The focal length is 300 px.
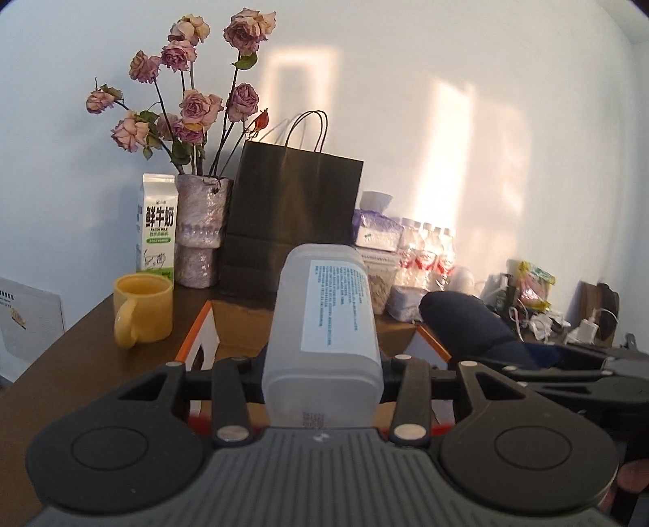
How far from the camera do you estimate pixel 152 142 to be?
482 millimetres

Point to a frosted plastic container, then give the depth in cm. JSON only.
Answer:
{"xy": [325, 324], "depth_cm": 9.5}

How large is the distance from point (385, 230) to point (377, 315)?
0.653 ft

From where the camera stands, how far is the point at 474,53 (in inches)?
25.61

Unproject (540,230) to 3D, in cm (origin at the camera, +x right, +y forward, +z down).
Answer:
(74.5, 83.3, -13.8)

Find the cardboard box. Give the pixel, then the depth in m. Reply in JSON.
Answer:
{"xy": [239, 324], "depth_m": 0.424}

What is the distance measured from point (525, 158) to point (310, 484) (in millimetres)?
1043

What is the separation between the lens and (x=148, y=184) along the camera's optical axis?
0.501 m

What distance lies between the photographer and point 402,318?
0.678 m

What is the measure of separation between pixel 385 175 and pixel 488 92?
44.7 centimetres

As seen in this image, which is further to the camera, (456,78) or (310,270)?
(456,78)

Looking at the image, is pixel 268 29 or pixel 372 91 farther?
pixel 372 91

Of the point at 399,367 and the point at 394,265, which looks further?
the point at 394,265

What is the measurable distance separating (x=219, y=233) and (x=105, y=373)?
1.265 ft

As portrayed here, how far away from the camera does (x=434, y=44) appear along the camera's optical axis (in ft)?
2.085

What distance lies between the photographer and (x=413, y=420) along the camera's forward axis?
2.51 inches

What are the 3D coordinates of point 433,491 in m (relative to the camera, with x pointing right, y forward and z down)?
(0.019, 0.040, 0.039)

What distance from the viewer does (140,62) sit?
392 mm

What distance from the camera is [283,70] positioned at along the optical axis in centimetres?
62.1
